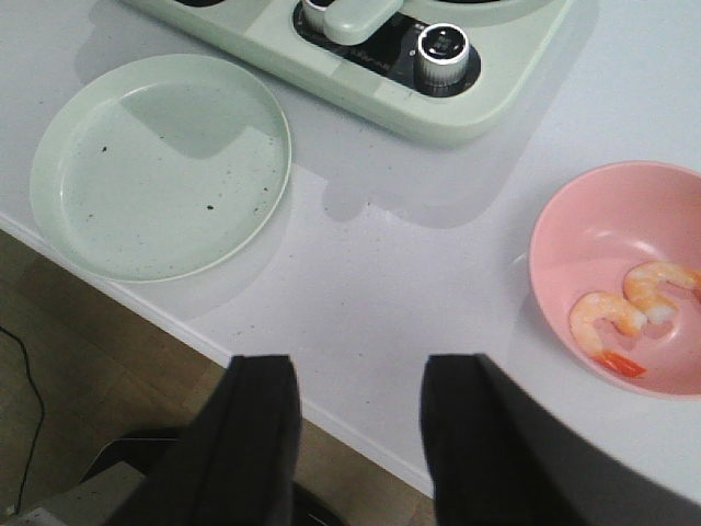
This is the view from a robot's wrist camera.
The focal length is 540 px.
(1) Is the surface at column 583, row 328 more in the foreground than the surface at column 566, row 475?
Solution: No.
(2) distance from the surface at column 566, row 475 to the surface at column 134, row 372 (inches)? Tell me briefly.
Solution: Around 47.8in, point to point.
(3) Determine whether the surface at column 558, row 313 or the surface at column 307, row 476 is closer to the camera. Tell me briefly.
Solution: Should be the surface at column 558, row 313.
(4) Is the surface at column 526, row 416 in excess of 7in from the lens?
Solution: No.
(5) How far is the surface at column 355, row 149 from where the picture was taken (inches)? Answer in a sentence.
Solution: It's roughly 15.9in from the lens.
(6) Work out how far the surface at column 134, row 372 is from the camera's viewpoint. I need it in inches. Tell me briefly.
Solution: Close to 45.7in.
